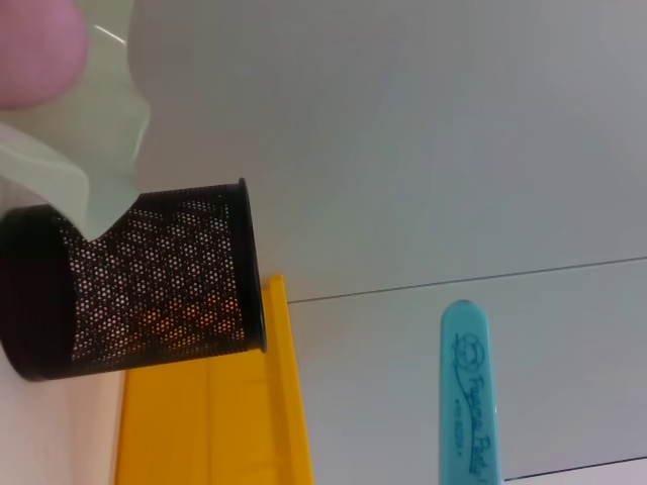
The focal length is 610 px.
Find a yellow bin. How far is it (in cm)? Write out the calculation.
Position in the image: (218, 419)
Endpoints: (125, 380), (297, 380)
Size in the image = 297 − 125 = 172 px
Physical size ≈ 12.2 cm
Distance from the camera = focal length × physical size ÷ size in the image = 610 × 12.2 ÷ 172 = 43.3 cm
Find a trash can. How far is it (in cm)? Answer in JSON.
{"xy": [163, 290], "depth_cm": 25.2}
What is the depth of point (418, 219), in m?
0.474
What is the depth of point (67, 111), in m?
0.256
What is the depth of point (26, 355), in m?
0.252
